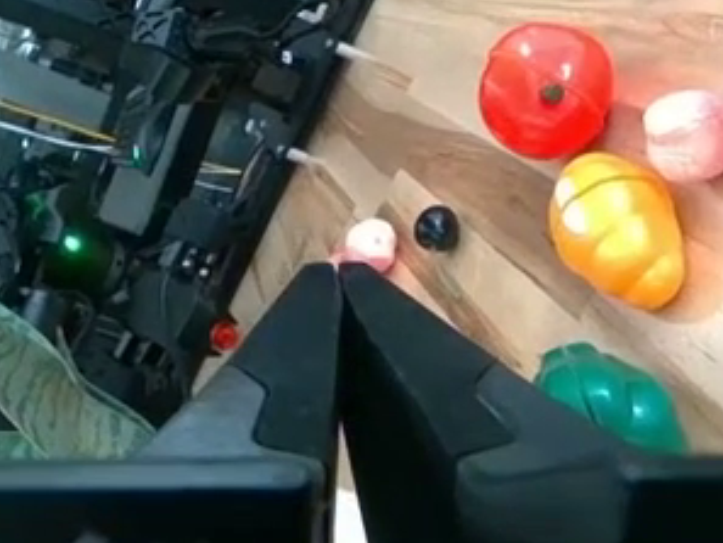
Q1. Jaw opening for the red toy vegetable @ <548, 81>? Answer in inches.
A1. approximately 2.1 inches

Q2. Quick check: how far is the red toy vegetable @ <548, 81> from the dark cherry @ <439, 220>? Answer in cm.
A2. approximately 11.7 centimeters

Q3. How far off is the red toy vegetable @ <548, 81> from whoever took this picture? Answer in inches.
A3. approximately 13.3 inches

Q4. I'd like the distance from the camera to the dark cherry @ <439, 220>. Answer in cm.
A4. approximately 42.9 centimeters

